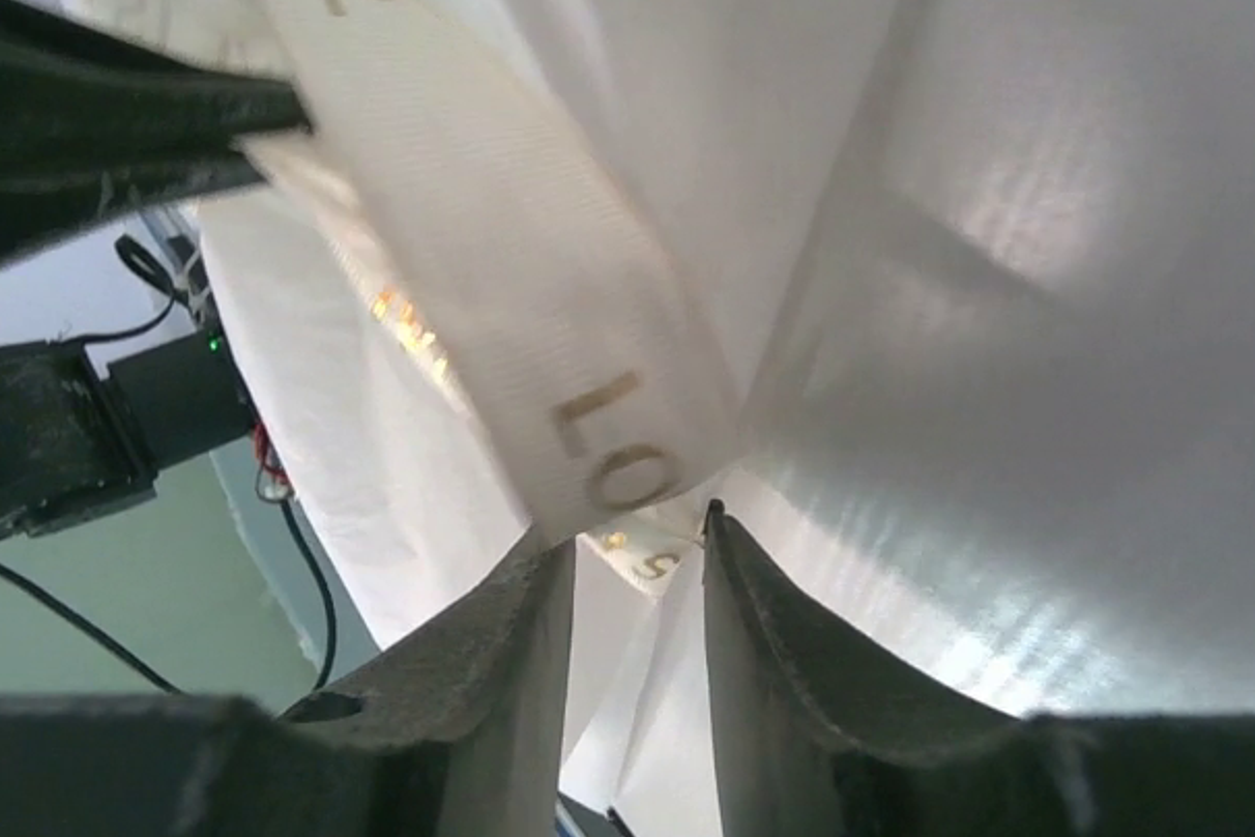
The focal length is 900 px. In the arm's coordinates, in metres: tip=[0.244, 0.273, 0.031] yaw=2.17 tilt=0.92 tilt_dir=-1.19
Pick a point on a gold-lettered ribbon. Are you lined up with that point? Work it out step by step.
Gold-lettered ribbon: pixel (529, 280)
Where the gripper would land if it went straight down: (742, 466)
Offset right in the picture ≈ -0.016 m
Offset up in the picture ≈ 0.042 m
Picture right, in the arm's axes = (cos(yaw), sin(yaw)) = (cos(2.17), sin(2.17)) = (-0.564, 0.826)
Picture up, in the arm's axes = (-sin(yaw), cos(yaw)) = (-0.826, -0.564)
Move = offset right · picture right + offset up · picture up = -0.016 · (-0.564, 0.826) + 0.042 · (-0.826, -0.564) = (-0.026, -0.037) m
New position = tip + move = (0.244, 0.273) + (-0.026, -0.037) = (0.218, 0.236) m
Distance to move = √((-0.026)² + (-0.037)²) = 0.045 m
Lined up (within 0.02 m)? 0.045 ≥ 0.02, so no
